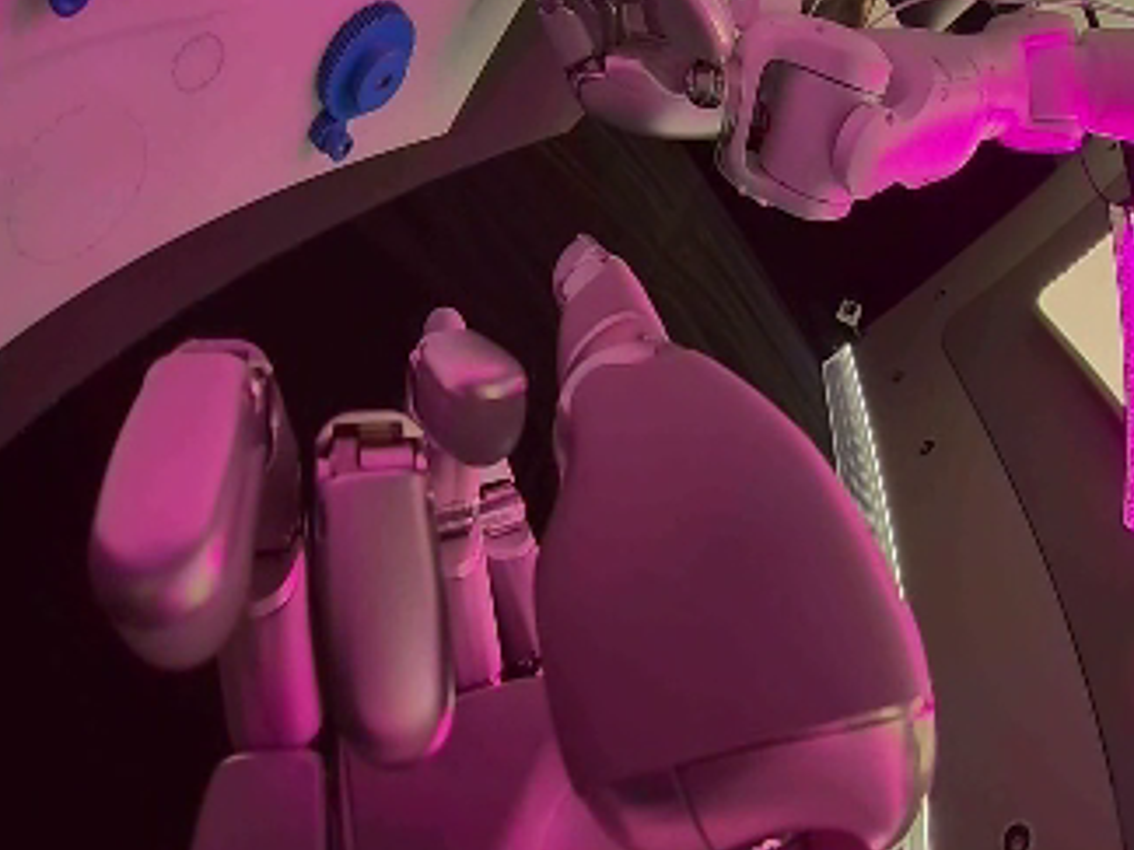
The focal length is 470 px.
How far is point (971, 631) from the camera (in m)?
1.18
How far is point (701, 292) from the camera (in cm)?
201.1
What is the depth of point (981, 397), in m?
1.64
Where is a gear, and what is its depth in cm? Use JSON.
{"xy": [365, 68], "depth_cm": 20.7}
